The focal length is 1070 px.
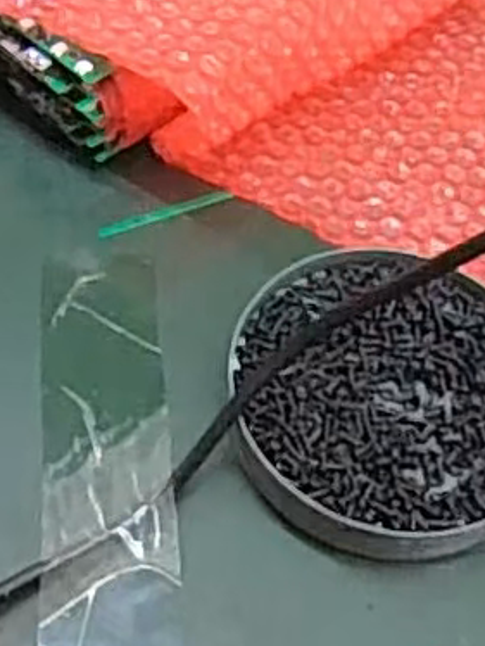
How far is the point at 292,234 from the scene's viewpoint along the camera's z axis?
0.44 m

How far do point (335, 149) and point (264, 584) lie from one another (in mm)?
196

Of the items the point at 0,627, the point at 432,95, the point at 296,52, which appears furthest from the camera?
the point at 432,95

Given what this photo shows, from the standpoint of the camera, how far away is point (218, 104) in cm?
40.2

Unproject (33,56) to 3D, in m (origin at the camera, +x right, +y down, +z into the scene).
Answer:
(-0.084, -0.107, 0.422)

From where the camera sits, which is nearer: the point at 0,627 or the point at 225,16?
the point at 0,627

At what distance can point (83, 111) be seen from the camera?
42.5 cm

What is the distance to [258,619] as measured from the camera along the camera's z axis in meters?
0.35

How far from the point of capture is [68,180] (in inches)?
17.45

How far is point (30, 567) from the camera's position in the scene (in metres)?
0.35

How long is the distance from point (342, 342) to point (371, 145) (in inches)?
4.56

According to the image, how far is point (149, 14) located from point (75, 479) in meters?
0.18

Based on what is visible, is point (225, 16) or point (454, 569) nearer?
point (454, 569)

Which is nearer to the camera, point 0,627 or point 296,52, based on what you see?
point 0,627

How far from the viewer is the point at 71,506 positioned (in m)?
0.36

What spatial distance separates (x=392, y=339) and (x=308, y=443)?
55 millimetres

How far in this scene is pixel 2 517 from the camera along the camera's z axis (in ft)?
1.18

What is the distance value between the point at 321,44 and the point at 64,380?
0.18m

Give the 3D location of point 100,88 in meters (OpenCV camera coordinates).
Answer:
(-0.057, -0.093, 0.420)

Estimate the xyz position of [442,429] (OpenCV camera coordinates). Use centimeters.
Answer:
(6.9, 3.6, 37.7)

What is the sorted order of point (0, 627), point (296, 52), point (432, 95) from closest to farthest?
1. point (0, 627)
2. point (296, 52)
3. point (432, 95)

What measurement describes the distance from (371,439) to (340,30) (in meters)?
0.18

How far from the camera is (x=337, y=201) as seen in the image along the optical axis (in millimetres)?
446
